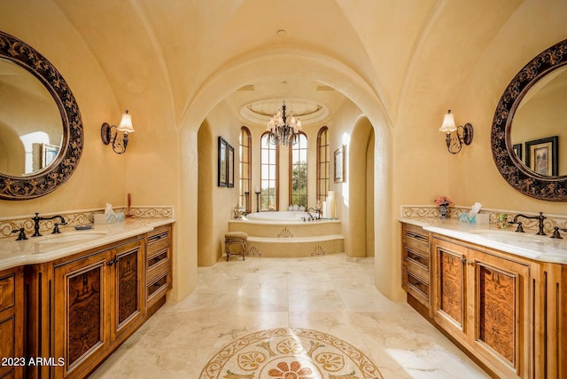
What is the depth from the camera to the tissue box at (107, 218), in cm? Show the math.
Edges: (93, 219), (125, 217)
True size parallel to the image plane: about 31.6 cm
Size in pixels = sqrt((125 - 93)^2 + (219 - 217)^2) = 32 px
Focal length: about 230 px
Depth = focal length * true size / size in pixels = 230 * 31.6 / 32 = 227.1 cm
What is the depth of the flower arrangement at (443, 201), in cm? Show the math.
Edges: (434, 202), (452, 202)
True size parallel to the image plane: about 20.7 cm
Size in pixels = 452 - 434 = 18 px
Depth = focal length * true size / size in pixels = 230 * 20.7 / 18 = 264.5 cm
